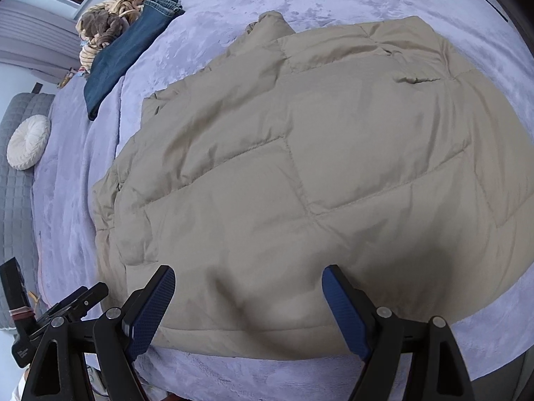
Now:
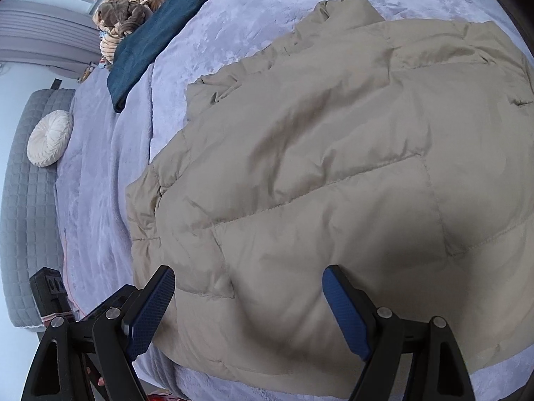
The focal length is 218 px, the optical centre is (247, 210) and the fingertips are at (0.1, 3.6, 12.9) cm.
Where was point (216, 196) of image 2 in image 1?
[146, 182]
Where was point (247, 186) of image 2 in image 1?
[163, 174]
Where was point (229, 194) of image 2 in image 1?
[153, 180]
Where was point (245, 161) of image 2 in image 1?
[161, 157]
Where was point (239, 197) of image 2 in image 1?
[159, 182]
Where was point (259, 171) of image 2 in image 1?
[170, 163]
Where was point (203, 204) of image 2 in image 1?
[138, 189]
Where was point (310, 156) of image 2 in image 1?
[203, 148]
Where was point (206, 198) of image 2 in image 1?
[140, 184]
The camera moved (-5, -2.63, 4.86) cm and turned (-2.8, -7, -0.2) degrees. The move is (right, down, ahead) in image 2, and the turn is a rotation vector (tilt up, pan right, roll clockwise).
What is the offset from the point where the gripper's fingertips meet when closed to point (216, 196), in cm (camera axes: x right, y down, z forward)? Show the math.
Match in image 1: (146, 182)
Lens distortion: too large to triangulate
Estimated depth ≈ 14.8 cm
Right of the camera = (x - centre x) · depth / focal length = (216 - 247) · 14.8 / 218 = -2.1 cm
Down from the camera = (y - centre y) · depth / focal length = (196 - 210) · 14.8 / 218 = -1.0 cm
From the fingertips = (right, down, depth) - fingertips = (-2.1, -1.0, 14.8) - (0.1, 3.6, 12.9) = (-2.2, -4.6, 1.9) cm
Between the fingers? no
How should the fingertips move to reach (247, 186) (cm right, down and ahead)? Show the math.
Match in image 1: (163, 174)
Lens distortion: too large to triangulate
Estimated depth ≈ 13.4 cm
Right of the camera = (x - centre x) · depth / focal length = (247 - 247) · 13.4 / 218 = 0.0 cm
Down from the camera = (y - centre y) · depth / focal length = (186 - 210) · 13.4 / 218 = -1.5 cm
From the fingertips = (right, down, depth) - fingertips = (0.0, -1.5, 13.4) - (0.1, 3.6, 12.9) = (-0.1, -5.1, 0.5) cm
Between the fingers? no
